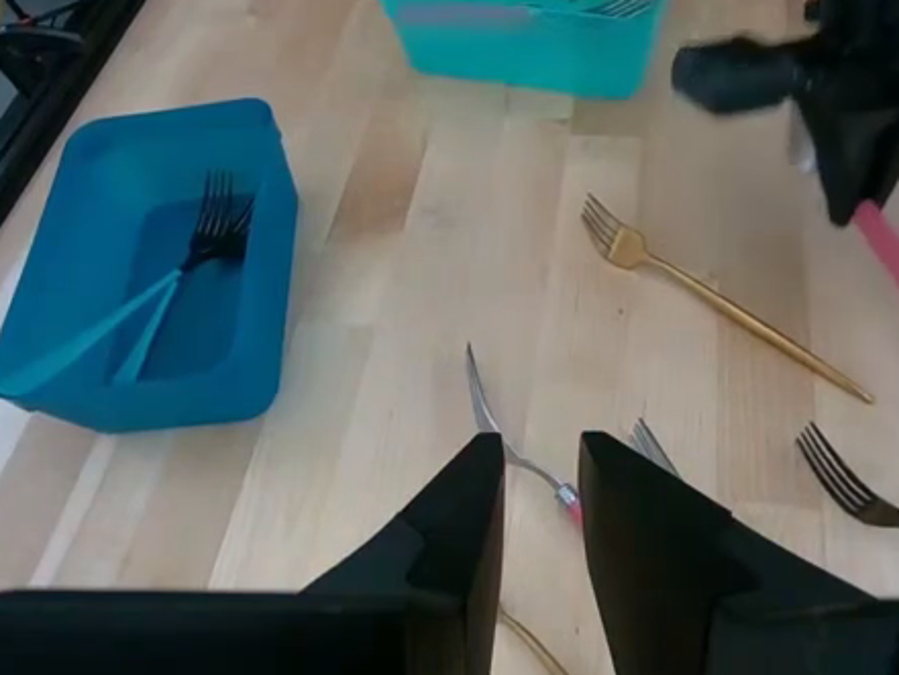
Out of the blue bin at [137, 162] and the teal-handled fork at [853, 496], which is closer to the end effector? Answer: teal-handled fork
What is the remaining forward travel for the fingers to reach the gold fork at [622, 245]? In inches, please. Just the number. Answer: 10.9
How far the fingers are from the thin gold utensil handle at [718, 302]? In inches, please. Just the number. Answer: 11.0
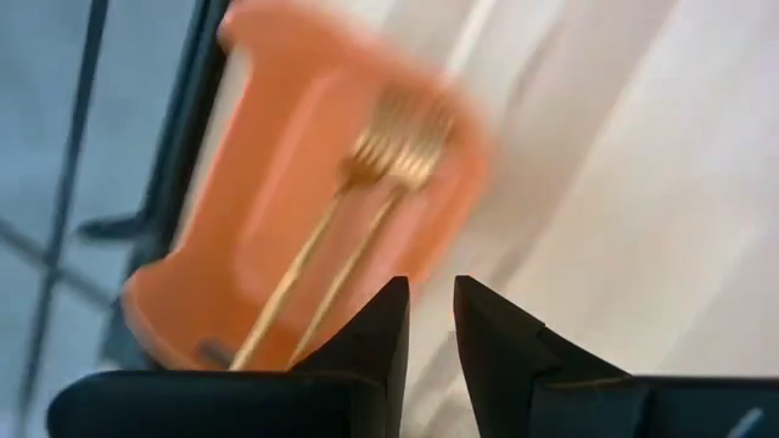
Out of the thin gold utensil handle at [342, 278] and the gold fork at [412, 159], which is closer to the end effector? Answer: gold fork
